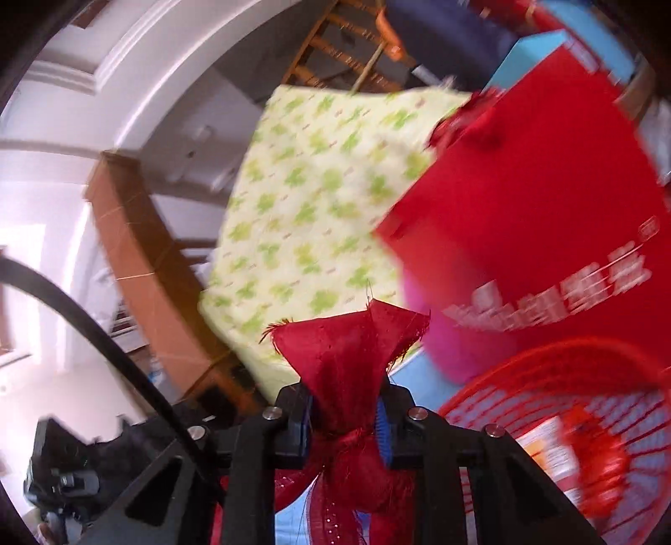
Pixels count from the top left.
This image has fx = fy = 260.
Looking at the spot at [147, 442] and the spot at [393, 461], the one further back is the spot at [147, 442].
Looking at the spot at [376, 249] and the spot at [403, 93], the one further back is the spot at [376, 249].
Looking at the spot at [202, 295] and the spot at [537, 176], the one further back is the spot at [202, 295].
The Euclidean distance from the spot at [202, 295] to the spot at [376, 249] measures 998 mm.
